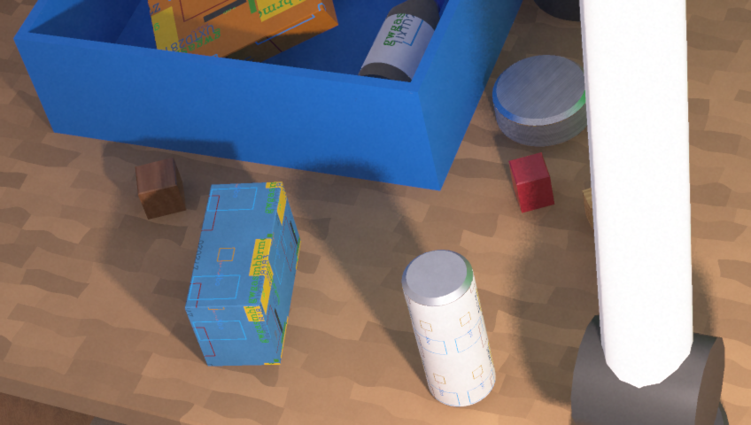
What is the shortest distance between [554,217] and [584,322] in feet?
0.378

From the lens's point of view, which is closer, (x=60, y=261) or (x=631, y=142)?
(x=631, y=142)

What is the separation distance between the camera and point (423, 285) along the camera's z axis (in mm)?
1418

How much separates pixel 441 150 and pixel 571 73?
0.439ft

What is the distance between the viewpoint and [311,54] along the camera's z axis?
179.7 centimetres

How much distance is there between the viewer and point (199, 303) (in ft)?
4.990

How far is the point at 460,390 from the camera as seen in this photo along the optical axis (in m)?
1.486

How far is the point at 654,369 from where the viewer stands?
4.353 feet

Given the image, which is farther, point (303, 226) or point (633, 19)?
point (303, 226)

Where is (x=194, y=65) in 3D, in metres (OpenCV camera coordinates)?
(-0.153, -0.125, 1.646)

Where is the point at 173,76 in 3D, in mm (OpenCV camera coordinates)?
(-173, -116, 1668)

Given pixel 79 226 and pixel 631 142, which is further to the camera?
pixel 79 226

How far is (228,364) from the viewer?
1.572 metres

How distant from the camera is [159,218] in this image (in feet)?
5.569

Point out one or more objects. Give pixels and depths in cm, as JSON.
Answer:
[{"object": "can", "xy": [449, 328], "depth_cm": 142.9}]

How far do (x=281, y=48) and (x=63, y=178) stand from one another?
232 millimetres

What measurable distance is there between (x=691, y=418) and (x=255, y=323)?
371mm

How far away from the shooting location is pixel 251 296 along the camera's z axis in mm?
1516
